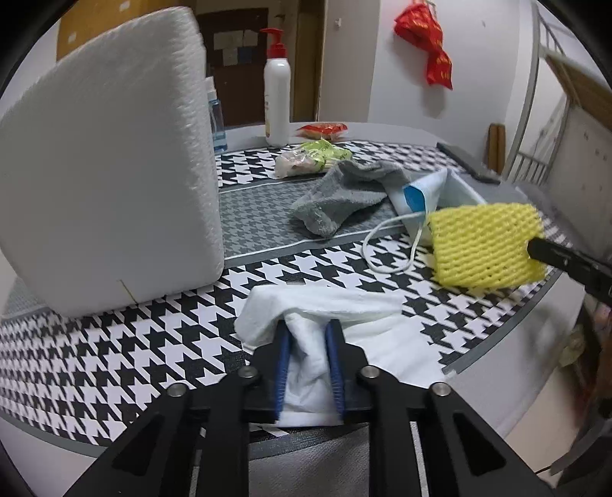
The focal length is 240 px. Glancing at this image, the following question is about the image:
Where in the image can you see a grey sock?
[344,195]

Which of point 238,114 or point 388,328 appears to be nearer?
point 388,328

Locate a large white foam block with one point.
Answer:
(111,172)

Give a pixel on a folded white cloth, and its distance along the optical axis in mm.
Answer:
[324, 306], 117 mm

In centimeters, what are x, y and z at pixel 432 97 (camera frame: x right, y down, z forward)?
(83.9, -113.8, 112.2)

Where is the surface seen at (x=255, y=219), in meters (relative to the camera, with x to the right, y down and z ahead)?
(-0.047, -0.041, 0.205)

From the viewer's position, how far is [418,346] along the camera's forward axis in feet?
0.398

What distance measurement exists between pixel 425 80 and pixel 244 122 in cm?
301.3

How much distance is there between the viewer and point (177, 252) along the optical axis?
4.81 inches

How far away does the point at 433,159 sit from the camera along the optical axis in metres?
0.361

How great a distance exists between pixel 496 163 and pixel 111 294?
262.0cm

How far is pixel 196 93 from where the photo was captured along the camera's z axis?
0.077 meters

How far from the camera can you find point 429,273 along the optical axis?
16.9 centimetres

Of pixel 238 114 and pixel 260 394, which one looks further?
pixel 238 114

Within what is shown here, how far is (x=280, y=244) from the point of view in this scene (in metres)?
0.184

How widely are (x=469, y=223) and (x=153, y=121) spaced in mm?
224

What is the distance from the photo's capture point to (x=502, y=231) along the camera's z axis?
0.492 feet

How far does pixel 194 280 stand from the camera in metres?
0.141

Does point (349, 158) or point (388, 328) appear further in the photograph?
point (349, 158)

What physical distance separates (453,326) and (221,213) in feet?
0.719
